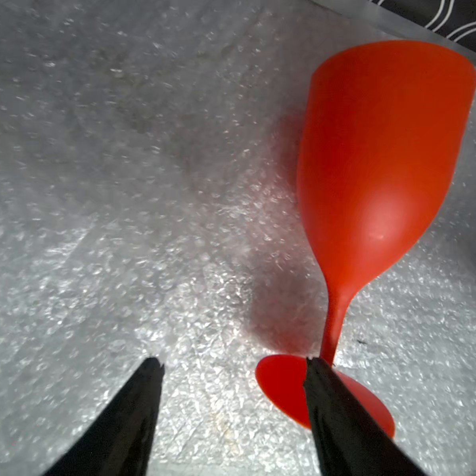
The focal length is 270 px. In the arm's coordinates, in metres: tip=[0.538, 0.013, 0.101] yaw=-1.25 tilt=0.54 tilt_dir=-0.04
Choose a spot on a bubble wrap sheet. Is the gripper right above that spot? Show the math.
Bubble wrap sheet: at (81, 232)
Where the gripper would land: (210, 312)
Gap right in the image ≈ -0.078 m
Gap up in the image ≈ 0.050 m
Image right, in the arm's axes = (cos(yaw), sin(yaw)) = (cos(-1.25), sin(-1.25)) = (0.315, -0.949)
Image up, in the arm's axes = (-sin(yaw), cos(yaw)) = (0.949, 0.315)
Move = gap right × image right + gap up × image up = -0.078 × (0.315, -0.949) + 0.050 × (0.949, 0.315) = (0.023, 0.090) m
New position = tip + move = (0.538, 0.013) + (0.023, 0.090) = (0.561, 0.103) m
Distance to move = √(0.023² + 0.090²) = 0.093 m
Lined up (within 0.02 m)? 0.093 ≥ 0.02, so no
